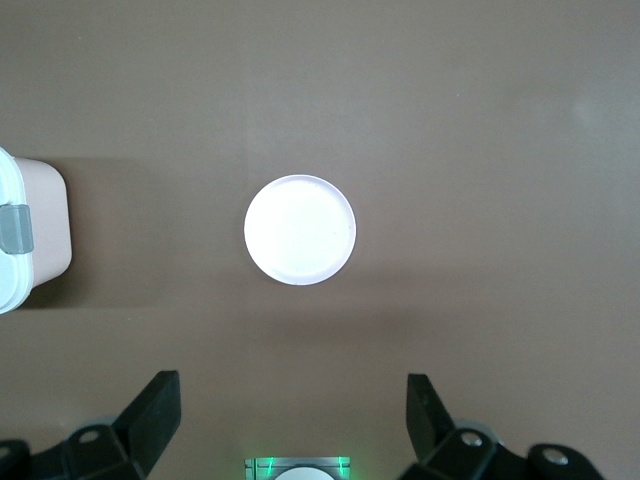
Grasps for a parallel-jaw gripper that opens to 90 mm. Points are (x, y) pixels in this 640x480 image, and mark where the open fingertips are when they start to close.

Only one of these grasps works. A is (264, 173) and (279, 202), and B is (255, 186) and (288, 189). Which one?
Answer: A

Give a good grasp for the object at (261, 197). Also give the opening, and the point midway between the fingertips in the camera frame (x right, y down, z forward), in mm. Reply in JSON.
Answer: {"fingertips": [[335, 246], [354, 255]], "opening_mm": 37, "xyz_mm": [38, 16, 664]}

